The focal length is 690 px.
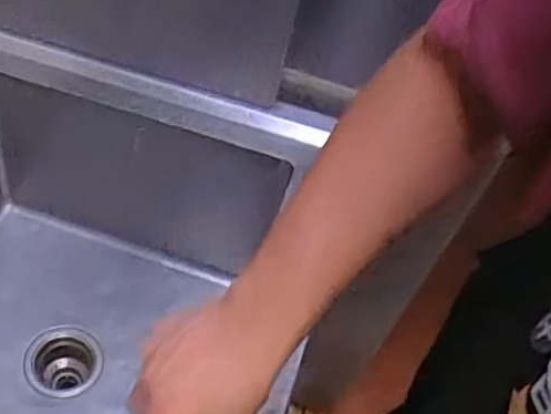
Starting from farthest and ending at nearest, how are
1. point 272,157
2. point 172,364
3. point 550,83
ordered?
point 272,157, point 172,364, point 550,83

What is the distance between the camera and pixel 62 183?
1055mm

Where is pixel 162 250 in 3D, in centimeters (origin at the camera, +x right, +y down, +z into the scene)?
(-17.9, 6.8, 107.3)

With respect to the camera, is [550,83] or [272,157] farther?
[272,157]

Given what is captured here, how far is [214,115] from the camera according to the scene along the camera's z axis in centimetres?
91.8

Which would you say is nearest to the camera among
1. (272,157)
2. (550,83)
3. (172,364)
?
(550,83)

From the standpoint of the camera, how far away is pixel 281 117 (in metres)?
0.92

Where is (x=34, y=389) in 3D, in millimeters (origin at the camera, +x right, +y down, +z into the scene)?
(-339, 257, 930)

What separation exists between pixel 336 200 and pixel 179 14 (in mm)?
712

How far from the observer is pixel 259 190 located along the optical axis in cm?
94.1

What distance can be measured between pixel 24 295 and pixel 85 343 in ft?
0.41

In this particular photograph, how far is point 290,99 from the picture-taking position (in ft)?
3.08

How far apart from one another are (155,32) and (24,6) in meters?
0.22

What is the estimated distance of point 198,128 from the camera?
90.9cm

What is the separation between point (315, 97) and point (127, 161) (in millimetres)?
274

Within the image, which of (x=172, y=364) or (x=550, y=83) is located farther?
(x=172, y=364)

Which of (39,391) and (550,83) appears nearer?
(550,83)

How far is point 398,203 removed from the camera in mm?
446

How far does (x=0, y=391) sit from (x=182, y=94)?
18.78 inches

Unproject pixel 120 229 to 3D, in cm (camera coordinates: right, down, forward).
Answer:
(-24.7, 3.6, 107.5)

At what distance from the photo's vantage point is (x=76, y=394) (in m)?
0.93

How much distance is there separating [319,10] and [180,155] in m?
0.26

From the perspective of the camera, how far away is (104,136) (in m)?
0.95
